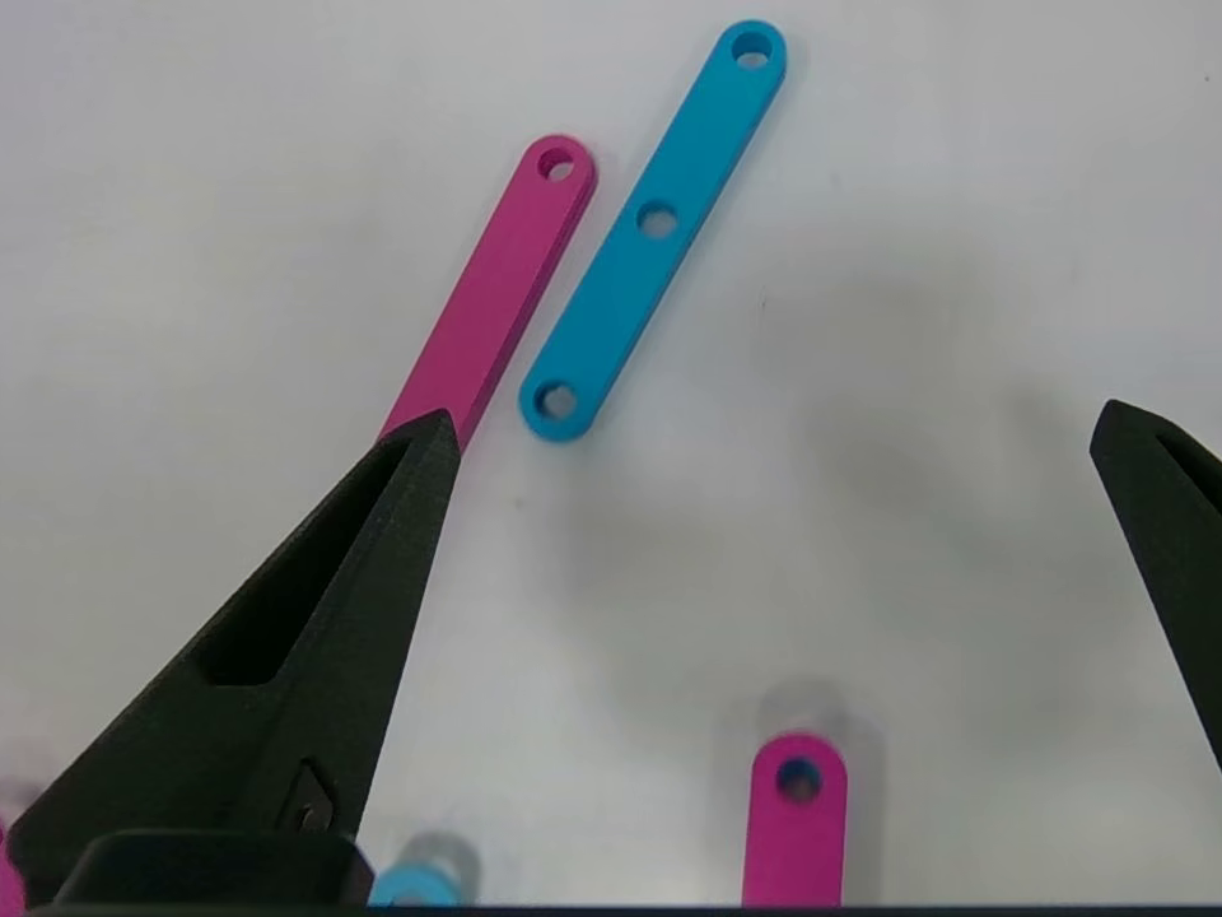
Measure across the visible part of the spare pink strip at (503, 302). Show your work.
Actual span ~ 2.0 cm
Endpoints: (458, 279), (531, 316)
Span in the image = sqrt((531 - 458)**2 + (316 - 279)**2) = 82 px
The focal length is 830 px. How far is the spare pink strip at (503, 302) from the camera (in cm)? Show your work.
Depth = focal length * actual span / span in the image = 830 * 2.0 / 82 = 20.2 cm
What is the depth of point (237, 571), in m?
0.198
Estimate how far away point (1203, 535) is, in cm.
9.9
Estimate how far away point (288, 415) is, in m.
0.205
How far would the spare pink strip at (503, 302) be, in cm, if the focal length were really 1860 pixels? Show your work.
Depth = focal length * actual span / span in the image = 1860 * 2.0 / 82 = 45.4 cm
